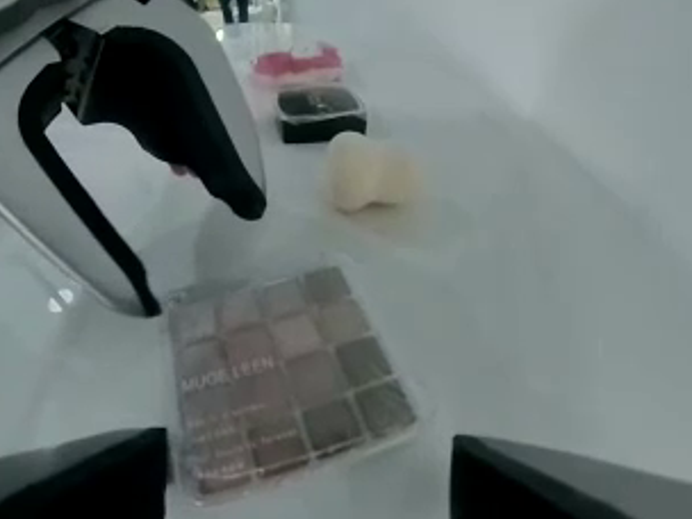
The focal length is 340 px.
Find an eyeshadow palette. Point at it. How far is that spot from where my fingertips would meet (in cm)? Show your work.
Where the fingertips would meet: at (290, 422), depth ≈ 10.7 cm
Eyeshadow palette: at (278, 374), depth ≈ 12.5 cm
Forward = object depth - fingertip depth = 12.5 - 10.7 = 1.8 cm
Right of the fingertips ≈ -0.6 cm
Down from the fingertips ≈ -1.1 cm
Distance = sqrt(forward^2 + right^2 + down^2) = sqrt(1.8^2 + (-0.6)^2 + (-1.1)^2) = 2.2 cm
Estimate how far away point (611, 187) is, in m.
0.19
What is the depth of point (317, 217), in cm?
18.3
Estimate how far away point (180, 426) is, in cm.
11.1
